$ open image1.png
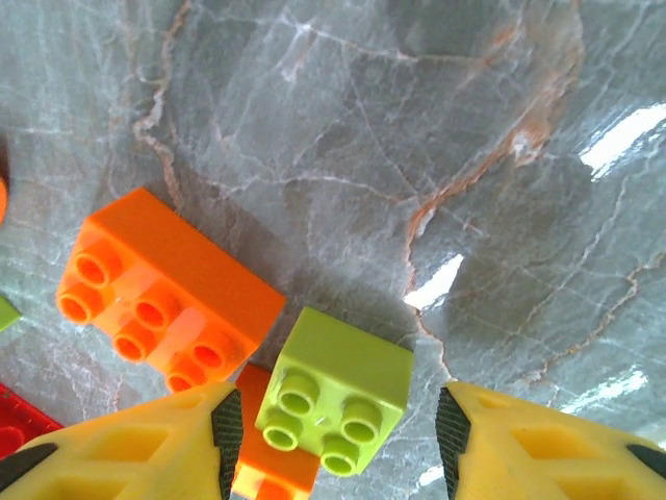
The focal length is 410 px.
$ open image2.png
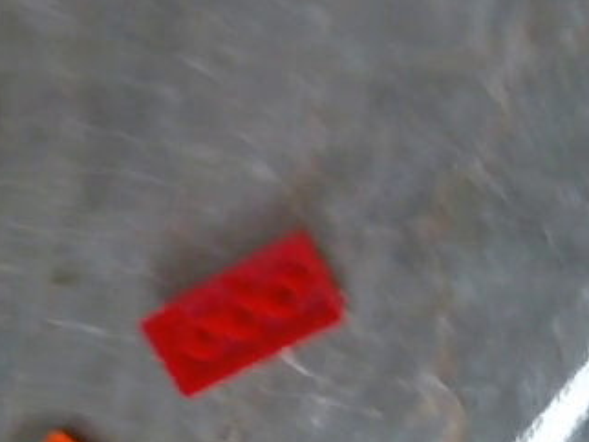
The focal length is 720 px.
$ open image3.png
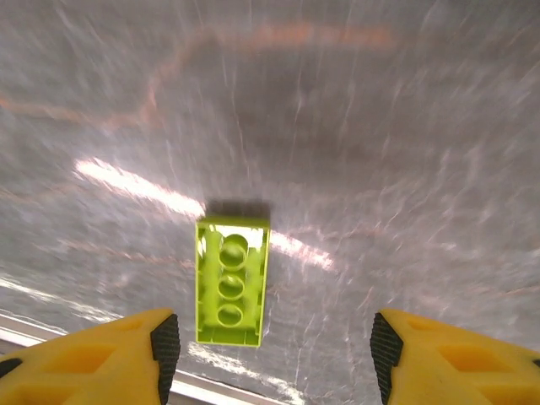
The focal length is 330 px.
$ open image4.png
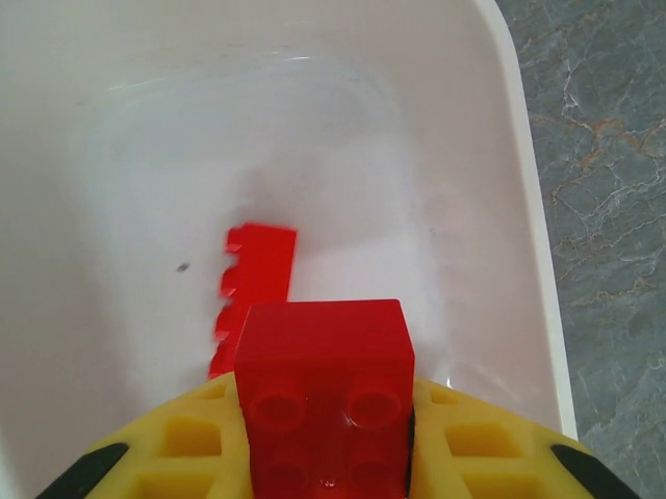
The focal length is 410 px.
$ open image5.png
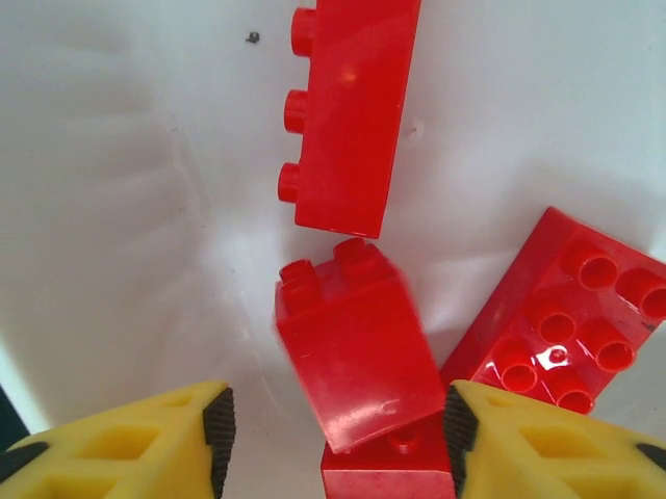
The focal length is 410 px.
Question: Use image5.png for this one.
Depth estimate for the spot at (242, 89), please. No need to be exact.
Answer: About 11 cm.

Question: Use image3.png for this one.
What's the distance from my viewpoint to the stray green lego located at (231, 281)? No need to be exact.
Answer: About 15 cm.

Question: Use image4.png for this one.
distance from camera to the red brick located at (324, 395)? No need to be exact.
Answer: About 7 cm.

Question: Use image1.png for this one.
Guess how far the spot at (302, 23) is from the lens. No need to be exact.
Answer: About 7 cm.

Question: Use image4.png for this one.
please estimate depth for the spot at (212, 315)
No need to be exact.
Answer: About 17 cm.

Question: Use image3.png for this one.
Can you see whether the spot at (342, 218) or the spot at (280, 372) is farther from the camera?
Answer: The spot at (280, 372).

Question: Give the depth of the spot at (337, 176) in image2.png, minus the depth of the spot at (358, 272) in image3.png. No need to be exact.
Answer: 9 cm.

